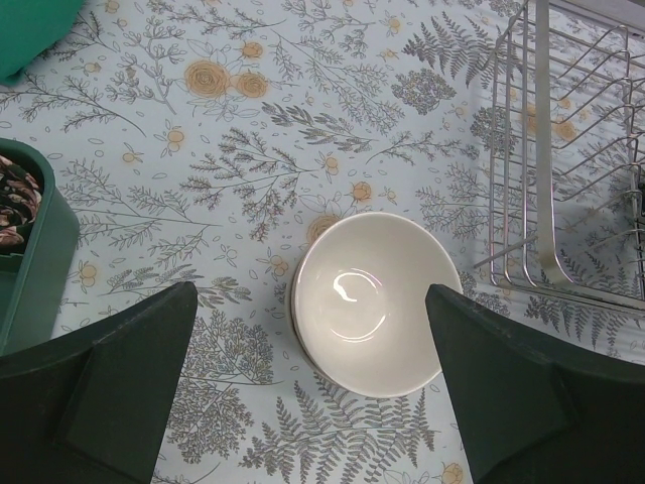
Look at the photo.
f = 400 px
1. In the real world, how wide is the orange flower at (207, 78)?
3.8 cm.
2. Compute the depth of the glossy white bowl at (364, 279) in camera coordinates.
32.9 cm.
